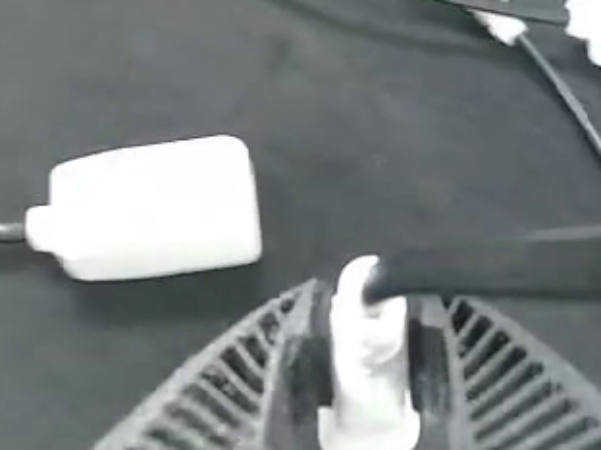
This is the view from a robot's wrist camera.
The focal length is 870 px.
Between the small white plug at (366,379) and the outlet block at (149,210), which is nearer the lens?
The small white plug is closest.
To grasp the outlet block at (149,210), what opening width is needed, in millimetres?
Roughly 33 millimetres.
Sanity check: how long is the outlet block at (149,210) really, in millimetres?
I'd say 57 millimetres.
